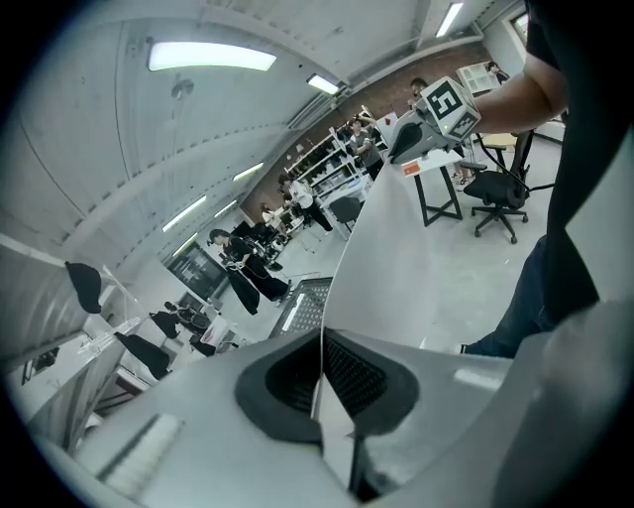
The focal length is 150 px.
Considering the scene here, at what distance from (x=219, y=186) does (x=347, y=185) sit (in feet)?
12.681

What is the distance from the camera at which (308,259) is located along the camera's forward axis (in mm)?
3107

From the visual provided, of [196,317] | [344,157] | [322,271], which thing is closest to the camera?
[322,271]

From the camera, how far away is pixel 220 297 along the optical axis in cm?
500.1

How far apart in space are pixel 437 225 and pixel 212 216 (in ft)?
21.317

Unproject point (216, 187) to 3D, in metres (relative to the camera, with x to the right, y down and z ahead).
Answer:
(-3.004, -1.992, 3.645)

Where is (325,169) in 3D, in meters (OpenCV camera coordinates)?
(0.182, -2.500, 3.992)

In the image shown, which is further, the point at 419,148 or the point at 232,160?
the point at 232,160

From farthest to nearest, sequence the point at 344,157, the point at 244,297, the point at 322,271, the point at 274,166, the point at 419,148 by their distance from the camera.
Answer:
the point at 274,166 > the point at 344,157 > the point at 322,271 > the point at 244,297 > the point at 419,148

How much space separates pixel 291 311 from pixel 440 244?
5.424 feet

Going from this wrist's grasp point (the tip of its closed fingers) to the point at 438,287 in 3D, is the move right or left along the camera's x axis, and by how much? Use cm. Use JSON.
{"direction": "right", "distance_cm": 105.6}

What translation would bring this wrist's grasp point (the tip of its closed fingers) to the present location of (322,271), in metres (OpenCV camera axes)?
(0.047, 0.221, 2.372)

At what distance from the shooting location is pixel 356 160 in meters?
3.487

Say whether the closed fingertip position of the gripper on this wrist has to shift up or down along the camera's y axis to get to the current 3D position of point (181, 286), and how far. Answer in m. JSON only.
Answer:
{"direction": "down", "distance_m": 0.882}

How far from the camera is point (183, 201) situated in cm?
276.8

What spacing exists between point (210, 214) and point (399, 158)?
20.868ft

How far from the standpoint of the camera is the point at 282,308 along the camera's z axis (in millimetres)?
2364

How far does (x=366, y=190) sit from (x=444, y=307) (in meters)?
1.792

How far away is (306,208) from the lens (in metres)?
3.223

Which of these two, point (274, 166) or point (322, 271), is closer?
point (322, 271)

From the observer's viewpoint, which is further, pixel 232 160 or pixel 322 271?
pixel 232 160

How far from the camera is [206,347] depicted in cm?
101.4

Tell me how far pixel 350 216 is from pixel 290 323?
5.554ft

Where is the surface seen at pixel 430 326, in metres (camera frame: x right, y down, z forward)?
(0.870, 0.563, 0.942)

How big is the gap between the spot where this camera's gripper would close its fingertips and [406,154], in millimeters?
333

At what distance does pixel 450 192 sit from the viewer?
4.167 feet

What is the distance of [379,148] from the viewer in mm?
3050
